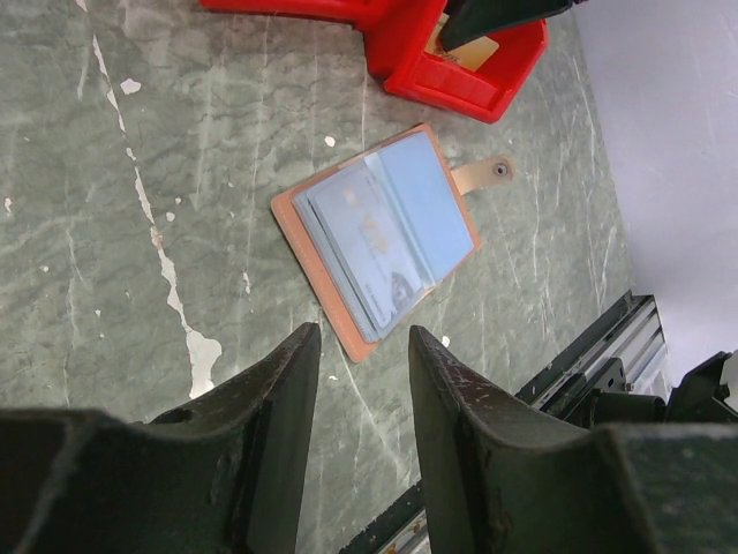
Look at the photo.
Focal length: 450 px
> Tell me how far into the scene pixel 406,83 sits, measured from the camera. Spell it out.
Twenty-eight centimetres
> Identify whichever of pixel 438,416 and pixel 558,314 lies farther from the camera.
Pixel 558,314
> What is the depth value of pixel 474,496? Spell it out.
Six centimetres
> Distance from camera to pixel 371,209 minus distance to pixel 104,241: what is it? Spell it out.
Nine centimetres
> Range to pixel 233,278? Spell it out.
Twenty-two centimetres
> how far apart pixel 406,83 and pixel 558,314
Spell it out.
Twenty-nine centimetres
> For the log: distance between pixel 438,416 and pixel 371,209? Spell it out.
Twenty centimetres
